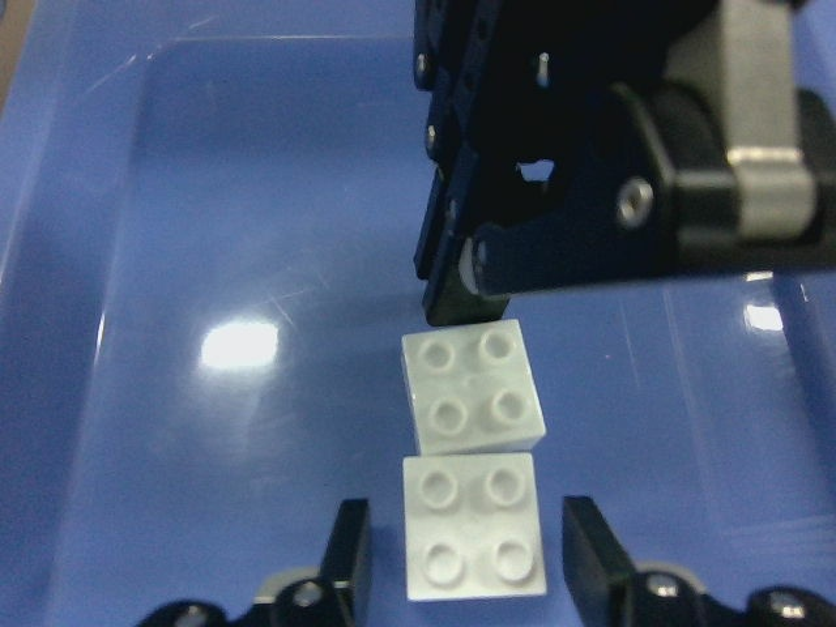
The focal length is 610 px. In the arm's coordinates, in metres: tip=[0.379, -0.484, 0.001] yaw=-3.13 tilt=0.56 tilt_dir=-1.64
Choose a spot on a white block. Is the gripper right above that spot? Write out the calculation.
White block: pixel (474, 547)
Spot straight below the gripper: (465, 532)
Offset right in the picture ≈ 0.000 m
Offset up in the picture ≈ -0.006 m
Picture right, in the arm's axes = (cos(yaw), sin(yaw)) = (cos(-3.13), sin(-3.13)) = (-1.000, -0.012)
Picture up, in the arm's axes = (-sin(yaw), cos(yaw)) = (0.012, -1.000)
Move = offset right · picture right + offset up · picture up = 0.000 · (-1.000, -0.012) + (-0.006) · (0.012, -1.000) = (0.000, 0.006) m
Goal = tip + move = (0.379, -0.484) + (0.000, 0.006) = (0.379, -0.478) m
Length of the move = √(0.000² + 0.006²) = 0.006 m
Lined up (within 0.02 m)? 0.006 < 0.02, so yes
